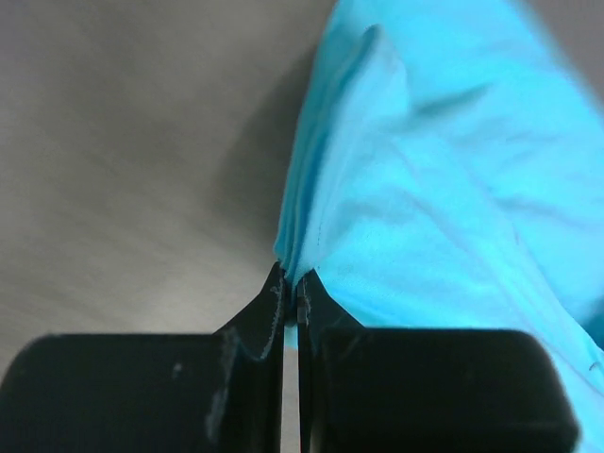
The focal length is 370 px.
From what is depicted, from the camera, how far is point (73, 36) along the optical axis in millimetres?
160

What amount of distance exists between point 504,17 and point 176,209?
0.794 ft

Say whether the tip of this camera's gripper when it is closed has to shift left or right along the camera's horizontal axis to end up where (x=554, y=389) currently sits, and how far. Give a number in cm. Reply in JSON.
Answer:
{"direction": "right", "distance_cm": 2.5}

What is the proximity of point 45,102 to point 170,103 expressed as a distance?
0.05 metres

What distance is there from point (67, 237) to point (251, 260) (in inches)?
3.75

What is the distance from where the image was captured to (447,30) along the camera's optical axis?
22.6 cm

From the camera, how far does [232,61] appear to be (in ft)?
0.63

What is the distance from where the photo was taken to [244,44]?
0.19 metres

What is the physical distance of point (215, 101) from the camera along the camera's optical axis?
0.19 meters

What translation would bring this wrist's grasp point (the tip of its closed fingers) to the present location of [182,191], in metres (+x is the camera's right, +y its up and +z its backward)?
(-0.060, 0.038, -0.046)

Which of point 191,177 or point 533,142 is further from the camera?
point 533,142

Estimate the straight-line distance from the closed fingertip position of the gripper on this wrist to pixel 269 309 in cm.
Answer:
5.2

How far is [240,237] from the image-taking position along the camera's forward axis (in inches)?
8.46

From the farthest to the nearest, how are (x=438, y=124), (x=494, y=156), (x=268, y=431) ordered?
(x=494, y=156) > (x=438, y=124) > (x=268, y=431)

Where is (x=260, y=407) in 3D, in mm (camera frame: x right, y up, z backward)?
(-6, -26, -54)

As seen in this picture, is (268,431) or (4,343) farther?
(4,343)

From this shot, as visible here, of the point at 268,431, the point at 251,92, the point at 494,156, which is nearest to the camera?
the point at 268,431

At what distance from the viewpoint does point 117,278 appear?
19.2 cm

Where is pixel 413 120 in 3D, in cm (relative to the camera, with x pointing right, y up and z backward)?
(6.7, 6.5, -22.2)

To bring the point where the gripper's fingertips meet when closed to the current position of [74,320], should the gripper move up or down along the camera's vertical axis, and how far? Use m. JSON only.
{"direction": "down", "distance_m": 0.029}

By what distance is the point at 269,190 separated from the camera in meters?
0.21

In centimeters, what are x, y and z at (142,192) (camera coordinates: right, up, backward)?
(-8.2, 1.9, -18.7)

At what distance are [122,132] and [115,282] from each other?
0.251ft

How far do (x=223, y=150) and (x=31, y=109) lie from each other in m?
0.09

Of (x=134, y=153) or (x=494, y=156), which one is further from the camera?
(x=494, y=156)

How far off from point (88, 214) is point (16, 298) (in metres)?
0.05

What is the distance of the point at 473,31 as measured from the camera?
0.23 meters
